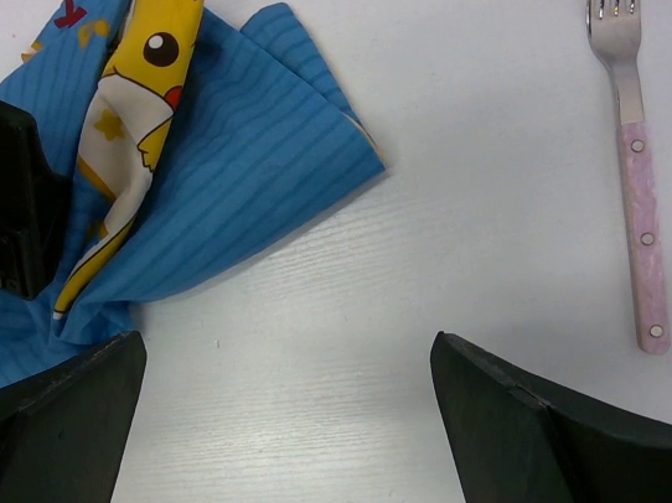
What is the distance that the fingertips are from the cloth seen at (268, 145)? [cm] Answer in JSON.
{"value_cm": 14}
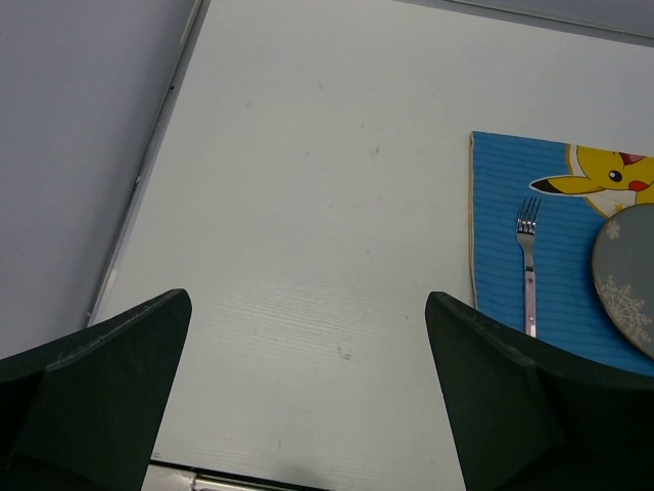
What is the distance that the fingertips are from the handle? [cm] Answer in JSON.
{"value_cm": 43}
